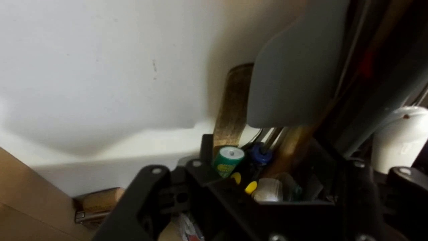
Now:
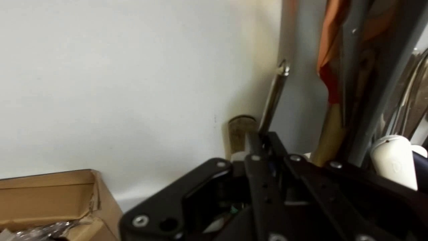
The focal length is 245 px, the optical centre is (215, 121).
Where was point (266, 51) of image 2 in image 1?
out of view
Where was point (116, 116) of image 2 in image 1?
out of view
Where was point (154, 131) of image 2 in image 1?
[54, 81]
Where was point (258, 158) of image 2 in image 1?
on the gripper
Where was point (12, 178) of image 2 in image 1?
out of view
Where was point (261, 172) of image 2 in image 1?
on the gripper
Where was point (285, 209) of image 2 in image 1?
on the gripper
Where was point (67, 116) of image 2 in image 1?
out of view
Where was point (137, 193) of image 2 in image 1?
[57, 158]
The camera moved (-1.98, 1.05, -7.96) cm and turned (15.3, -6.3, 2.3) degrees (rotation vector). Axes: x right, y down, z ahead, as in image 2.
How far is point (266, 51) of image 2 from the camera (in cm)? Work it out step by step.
Match in image 1: out of view, so can't triangulate
Depth by eye ≈ 19.1 cm
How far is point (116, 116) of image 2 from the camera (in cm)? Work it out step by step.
Match in image 1: out of view, so can't triangulate
Depth by eye ≈ 21.8 cm
